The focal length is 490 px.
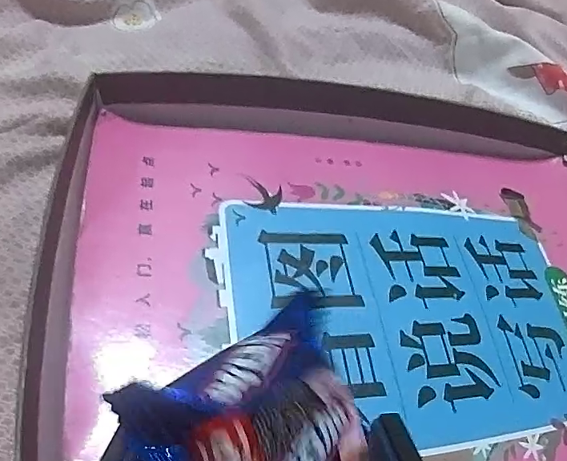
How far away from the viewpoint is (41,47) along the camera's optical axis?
0.26 m

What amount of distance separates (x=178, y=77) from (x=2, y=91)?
0.317 feet

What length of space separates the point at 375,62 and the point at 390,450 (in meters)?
0.28

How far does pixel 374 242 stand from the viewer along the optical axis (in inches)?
8.40

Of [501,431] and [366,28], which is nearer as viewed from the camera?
[501,431]

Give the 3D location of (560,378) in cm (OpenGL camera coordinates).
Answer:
(12.3, -6.1, -18.7)

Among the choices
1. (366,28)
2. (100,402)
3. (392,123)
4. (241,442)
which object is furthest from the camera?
(366,28)

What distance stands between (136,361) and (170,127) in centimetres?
12.0

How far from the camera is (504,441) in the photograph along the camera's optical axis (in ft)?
0.53

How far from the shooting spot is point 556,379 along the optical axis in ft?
0.61

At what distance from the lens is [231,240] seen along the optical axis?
7.81 inches

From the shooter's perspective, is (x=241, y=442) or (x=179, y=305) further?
(x=179, y=305)

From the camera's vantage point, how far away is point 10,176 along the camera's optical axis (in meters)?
0.19

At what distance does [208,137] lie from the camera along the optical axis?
0.23 metres

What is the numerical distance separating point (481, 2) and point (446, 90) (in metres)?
0.15

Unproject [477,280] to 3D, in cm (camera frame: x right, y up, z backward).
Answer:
(8.8, -2.1, -21.2)

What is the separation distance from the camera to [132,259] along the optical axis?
0.18m

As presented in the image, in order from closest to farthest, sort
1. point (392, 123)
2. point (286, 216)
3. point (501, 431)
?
point (501, 431)
point (286, 216)
point (392, 123)

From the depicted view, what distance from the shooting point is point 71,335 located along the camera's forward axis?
154 millimetres

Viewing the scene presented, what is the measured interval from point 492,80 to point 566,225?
13.9cm

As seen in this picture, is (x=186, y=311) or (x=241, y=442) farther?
(x=186, y=311)

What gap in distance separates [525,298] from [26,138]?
24.7cm

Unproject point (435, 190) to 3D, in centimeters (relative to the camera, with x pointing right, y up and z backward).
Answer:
(7.8, 2.2, -24.6)
